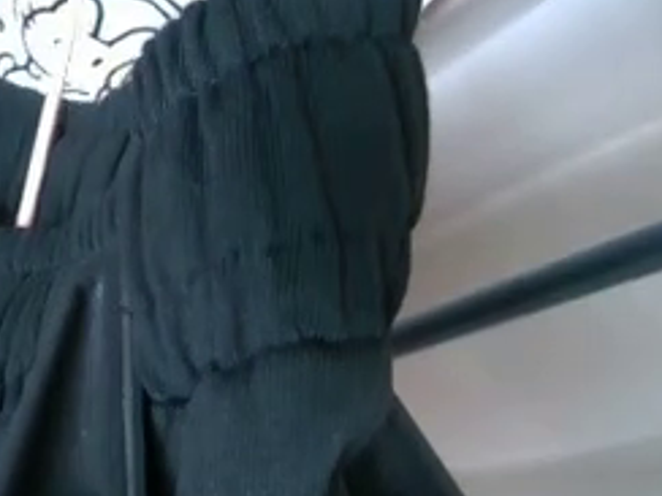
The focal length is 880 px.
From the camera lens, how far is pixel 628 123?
679mm

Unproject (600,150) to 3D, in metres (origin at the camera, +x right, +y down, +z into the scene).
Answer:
(0.187, -0.068, 0.697)

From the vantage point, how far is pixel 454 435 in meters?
0.83

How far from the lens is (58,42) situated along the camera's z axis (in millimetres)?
685

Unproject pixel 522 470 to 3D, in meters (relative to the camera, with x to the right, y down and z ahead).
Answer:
(0.158, 0.191, 0.793)

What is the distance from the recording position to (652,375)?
2.271 ft

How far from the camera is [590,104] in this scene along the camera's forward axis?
69.7 cm

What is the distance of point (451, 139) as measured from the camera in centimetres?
78.3

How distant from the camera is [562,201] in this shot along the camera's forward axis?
0.73 metres

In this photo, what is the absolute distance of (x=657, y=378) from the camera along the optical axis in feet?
2.26

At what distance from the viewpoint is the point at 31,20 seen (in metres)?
0.70
